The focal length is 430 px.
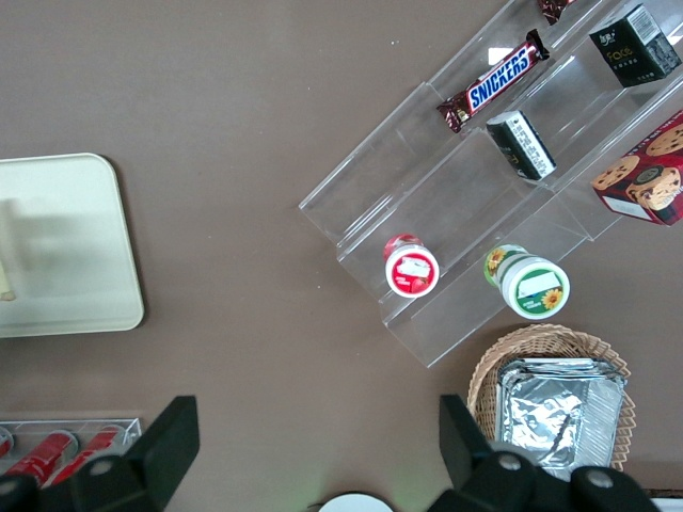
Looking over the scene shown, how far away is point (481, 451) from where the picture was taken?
10.6 centimetres

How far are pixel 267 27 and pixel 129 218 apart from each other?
315 mm

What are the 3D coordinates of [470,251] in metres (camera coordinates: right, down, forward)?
(0.163, -0.002, 0.566)

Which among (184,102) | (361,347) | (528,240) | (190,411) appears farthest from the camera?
(361,347)

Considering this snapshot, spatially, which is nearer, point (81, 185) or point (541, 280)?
point (541, 280)

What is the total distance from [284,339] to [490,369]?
30.2 centimetres

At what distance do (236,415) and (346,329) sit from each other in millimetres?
226

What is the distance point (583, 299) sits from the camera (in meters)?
0.59

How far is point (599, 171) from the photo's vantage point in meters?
0.47

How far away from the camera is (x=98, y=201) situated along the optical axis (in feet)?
1.92

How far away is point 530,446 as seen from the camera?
59.7 cm

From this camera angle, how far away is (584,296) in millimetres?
593

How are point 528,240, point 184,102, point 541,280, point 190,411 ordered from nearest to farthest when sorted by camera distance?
1. point 190,411
2. point 541,280
3. point 528,240
4. point 184,102

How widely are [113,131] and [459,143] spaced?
0.45 metres

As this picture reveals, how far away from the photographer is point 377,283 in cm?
57.7

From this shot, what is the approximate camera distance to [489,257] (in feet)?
1.47

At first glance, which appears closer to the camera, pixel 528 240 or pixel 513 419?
pixel 528 240

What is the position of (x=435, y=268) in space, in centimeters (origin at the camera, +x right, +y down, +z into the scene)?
(7.9, 1.4, 38.3)

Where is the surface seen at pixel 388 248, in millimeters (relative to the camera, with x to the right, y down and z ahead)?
(44, -5, 459)

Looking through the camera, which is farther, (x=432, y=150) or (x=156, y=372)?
(x=156, y=372)

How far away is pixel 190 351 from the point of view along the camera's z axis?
2.092 ft

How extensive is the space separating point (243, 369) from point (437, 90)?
1.573 feet

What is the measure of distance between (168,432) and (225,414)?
59.6 cm
